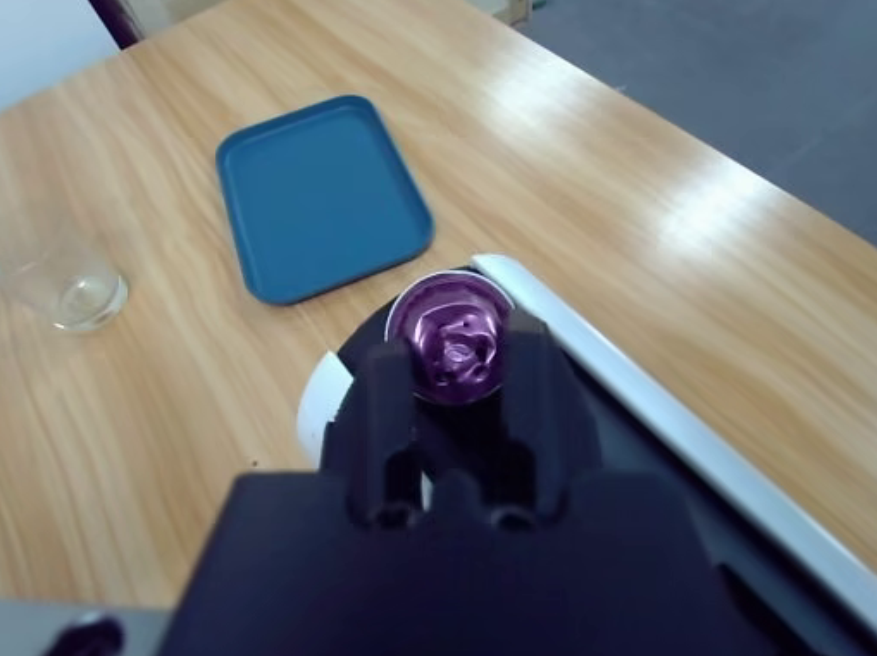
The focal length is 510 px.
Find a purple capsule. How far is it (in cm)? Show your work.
Position in the image: (454, 341)
Opposite edges: (437, 403), (456, 270)
Apparent size = sqrt((456 - 437)**2 + (403 - 270)**2) = 134 px
Real size ~ 3.2 cm
Distance from the camera = focal length * real size / apparent size = 510 * 3.2 / 134 = 12.2 cm
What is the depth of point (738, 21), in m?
1.85
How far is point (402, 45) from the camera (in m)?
0.60
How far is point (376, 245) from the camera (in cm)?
45.3
